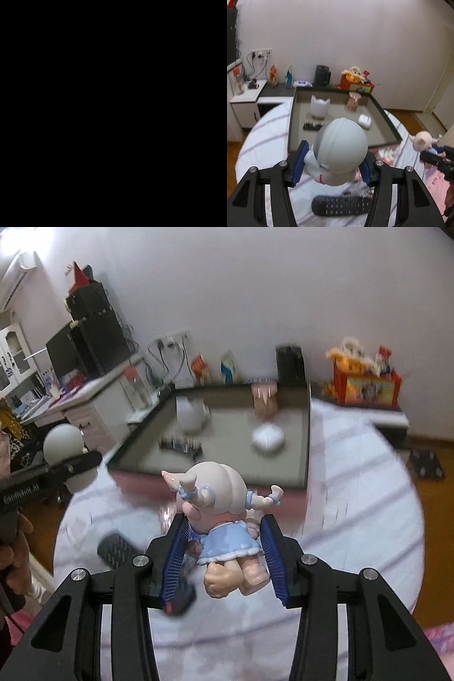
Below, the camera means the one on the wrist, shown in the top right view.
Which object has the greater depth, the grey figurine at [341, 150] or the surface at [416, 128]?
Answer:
The surface at [416, 128]
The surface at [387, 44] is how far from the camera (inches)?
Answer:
41.0 in
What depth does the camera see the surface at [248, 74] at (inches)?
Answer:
30.7 in
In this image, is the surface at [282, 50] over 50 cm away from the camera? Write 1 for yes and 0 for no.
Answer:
1
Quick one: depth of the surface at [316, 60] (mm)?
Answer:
988 mm
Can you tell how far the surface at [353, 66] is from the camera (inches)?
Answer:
44.9 in
